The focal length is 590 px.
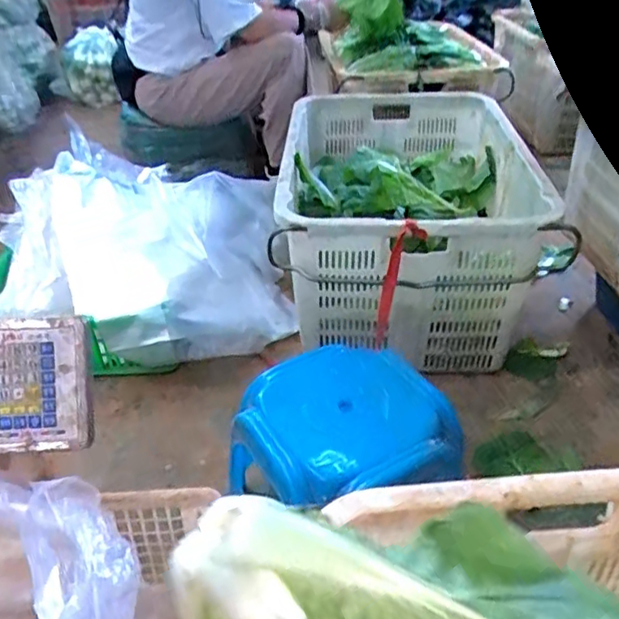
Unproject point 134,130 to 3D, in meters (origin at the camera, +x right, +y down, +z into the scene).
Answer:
(-0.505, -0.517, 1.700)

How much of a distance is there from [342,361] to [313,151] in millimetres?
858

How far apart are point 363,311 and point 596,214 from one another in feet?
1.675

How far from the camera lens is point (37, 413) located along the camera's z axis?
653 mm

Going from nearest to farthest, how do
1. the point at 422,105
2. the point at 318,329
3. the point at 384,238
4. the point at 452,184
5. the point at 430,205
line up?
the point at 384,238 → the point at 318,329 → the point at 430,205 → the point at 452,184 → the point at 422,105

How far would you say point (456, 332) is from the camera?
3.489 ft

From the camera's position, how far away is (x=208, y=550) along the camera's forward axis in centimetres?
24.6

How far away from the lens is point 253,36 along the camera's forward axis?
148.4 centimetres

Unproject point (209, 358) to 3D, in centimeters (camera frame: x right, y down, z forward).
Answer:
(-18.8, 9.3, 111.2)

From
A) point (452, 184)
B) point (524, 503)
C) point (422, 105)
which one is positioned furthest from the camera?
point (422, 105)

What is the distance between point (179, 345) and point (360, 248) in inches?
15.78

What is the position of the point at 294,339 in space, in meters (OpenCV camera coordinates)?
(-0.029, 0.060, 1.155)

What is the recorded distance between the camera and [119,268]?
125.7 centimetres

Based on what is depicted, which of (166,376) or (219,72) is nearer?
(166,376)

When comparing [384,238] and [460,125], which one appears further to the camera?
[460,125]

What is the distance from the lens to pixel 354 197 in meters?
1.168

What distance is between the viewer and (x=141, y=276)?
1304mm

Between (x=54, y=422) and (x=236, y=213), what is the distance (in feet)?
2.357

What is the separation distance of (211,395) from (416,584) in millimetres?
916

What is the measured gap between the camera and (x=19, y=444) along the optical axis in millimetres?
653

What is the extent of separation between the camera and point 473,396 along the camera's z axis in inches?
44.83

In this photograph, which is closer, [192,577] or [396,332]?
[192,577]

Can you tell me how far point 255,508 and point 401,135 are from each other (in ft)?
4.451
